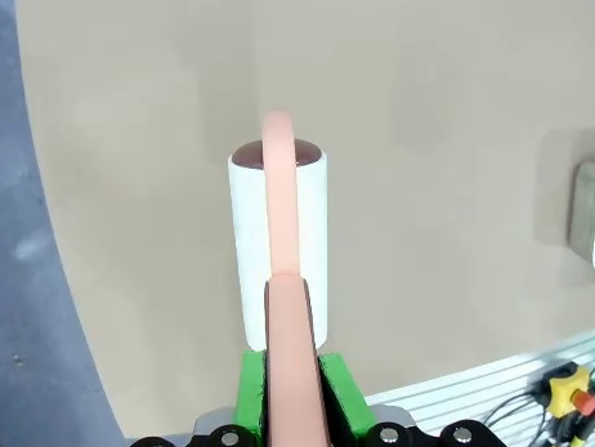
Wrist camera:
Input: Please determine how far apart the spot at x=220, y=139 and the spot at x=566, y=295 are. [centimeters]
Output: Approx. 44.7 centimeters
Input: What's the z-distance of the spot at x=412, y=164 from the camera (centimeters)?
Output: Approx. 41.8 centimeters
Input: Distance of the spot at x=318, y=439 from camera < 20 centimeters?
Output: Yes
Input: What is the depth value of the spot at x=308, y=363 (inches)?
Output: Approx. 5.3 inches
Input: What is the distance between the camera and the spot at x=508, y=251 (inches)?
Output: Approx. 18.6 inches
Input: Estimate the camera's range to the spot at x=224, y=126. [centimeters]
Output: Approx. 37.3 centimeters
